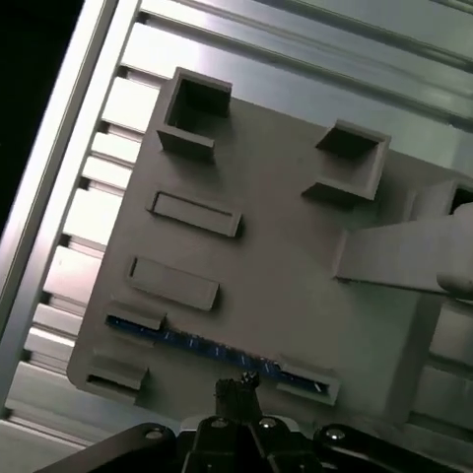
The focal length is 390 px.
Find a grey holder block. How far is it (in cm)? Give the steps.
Position in the image: (353, 152)
Endpoints: (336, 203), (358, 127)
Apparent size = √((358 − 336)² + (203 − 127)²) = 79 px
Real size ≈ 4.6 cm
Depth = focal length × real size ÷ apparent size = 390 × 4.6 ÷ 79 = 22.7 cm
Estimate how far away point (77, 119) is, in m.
0.258
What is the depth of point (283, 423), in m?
0.116
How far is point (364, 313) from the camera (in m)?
0.250
